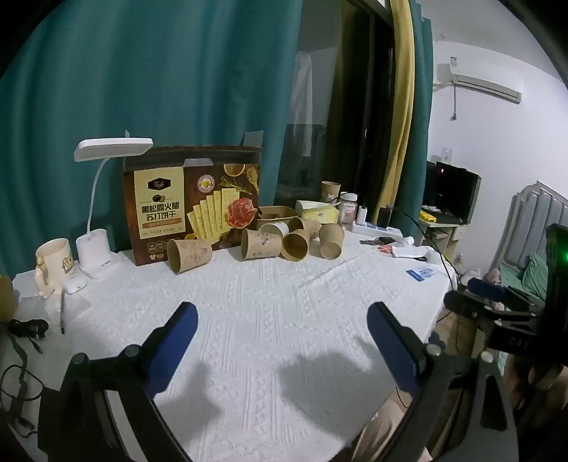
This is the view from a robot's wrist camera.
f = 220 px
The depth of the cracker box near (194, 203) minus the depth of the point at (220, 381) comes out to 237 millimeters.
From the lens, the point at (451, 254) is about 1576 millimeters away.
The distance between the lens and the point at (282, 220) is 651 millimeters.
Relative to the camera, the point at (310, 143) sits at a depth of 1451 millimeters.
